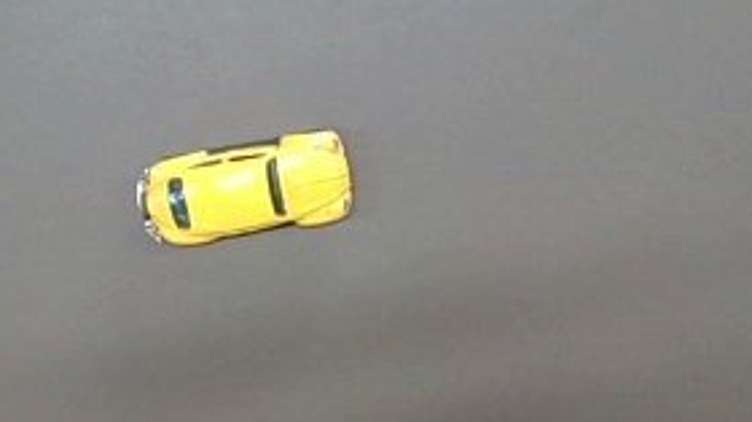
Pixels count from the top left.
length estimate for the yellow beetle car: 4.3 inches
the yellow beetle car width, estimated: 1.7 inches
